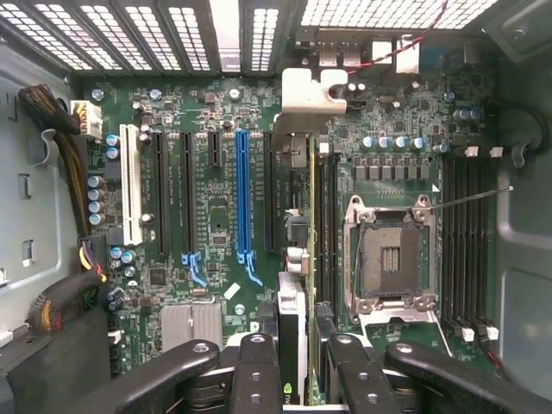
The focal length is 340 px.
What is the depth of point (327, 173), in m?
0.262
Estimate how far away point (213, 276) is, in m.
0.261
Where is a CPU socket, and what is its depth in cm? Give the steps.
Pixel: (390, 259)
Opposite edges: (388, 208), (388, 321)
Size in pixels = 321 − 208 = 113 px
Physical size ≈ 8.7 cm
Distance from the camera = focal length × physical size / size in pixels = 340 × 8.7 / 113 = 26.2 cm
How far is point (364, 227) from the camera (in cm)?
26.6
